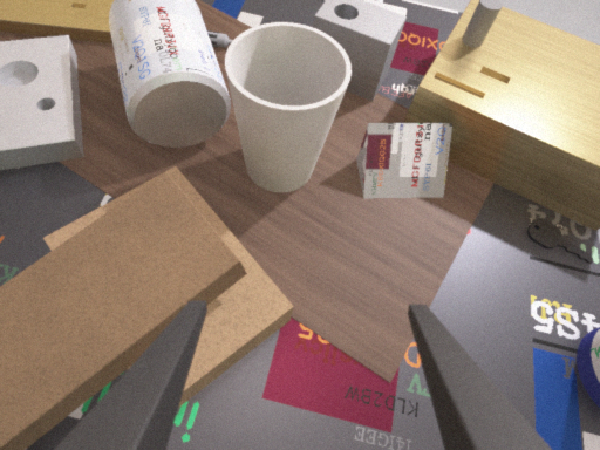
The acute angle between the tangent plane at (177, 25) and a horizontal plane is 19 degrees.
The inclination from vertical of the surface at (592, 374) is 1 degree.
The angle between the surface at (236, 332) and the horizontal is 0 degrees.
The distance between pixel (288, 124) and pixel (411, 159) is 4.8 inches.
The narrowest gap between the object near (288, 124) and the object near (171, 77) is 0.6 inches.
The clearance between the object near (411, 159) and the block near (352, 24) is 2.6 inches.
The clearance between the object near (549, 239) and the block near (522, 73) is 0.5 inches.
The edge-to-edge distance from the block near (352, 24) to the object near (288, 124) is 2.8 inches.
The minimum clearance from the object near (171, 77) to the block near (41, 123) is 1.5 inches.
